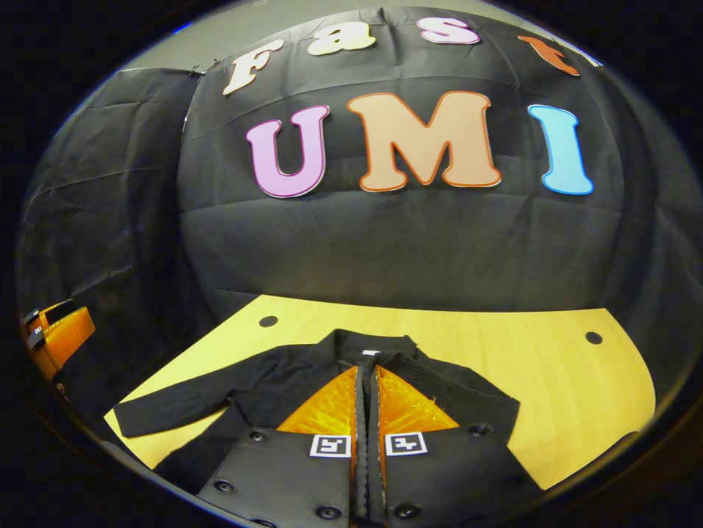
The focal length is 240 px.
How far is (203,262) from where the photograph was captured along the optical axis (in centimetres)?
87.8

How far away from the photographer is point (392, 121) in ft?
1.656

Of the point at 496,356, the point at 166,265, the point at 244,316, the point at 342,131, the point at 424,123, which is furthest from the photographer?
the point at 166,265

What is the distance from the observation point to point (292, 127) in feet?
1.965

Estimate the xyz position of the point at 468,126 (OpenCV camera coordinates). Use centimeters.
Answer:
(27.6, -39.2, 45.3)

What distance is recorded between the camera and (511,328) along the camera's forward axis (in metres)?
0.462

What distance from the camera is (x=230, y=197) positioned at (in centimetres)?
73.4

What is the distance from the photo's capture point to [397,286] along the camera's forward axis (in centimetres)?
65.8

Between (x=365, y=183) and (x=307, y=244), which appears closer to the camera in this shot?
(x=365, y=183)

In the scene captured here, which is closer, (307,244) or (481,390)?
(481,390)

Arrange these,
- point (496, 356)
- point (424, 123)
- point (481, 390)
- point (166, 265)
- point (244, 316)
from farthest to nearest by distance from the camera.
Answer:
point (166, 265) > point (244, 316) > point (424, 123) > point (496, 356) > point (481, 390)

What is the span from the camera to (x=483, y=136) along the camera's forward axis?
1.478ft

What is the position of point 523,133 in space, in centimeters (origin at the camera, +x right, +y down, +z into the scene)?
(42.3, -39.2, 40.8)

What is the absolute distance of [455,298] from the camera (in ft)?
1.997

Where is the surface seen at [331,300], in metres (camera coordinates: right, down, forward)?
(-0.063, 0.127, 0.747)

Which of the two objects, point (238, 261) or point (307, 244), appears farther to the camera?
point (238, 261)

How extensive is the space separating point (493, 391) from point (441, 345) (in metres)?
0.174

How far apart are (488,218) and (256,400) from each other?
67.0 centimetres

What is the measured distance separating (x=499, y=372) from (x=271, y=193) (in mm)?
788

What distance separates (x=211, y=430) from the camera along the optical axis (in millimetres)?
238

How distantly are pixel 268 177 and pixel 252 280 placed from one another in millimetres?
410

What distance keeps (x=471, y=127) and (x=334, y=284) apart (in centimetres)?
63.3

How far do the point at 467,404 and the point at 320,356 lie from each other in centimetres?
29.3
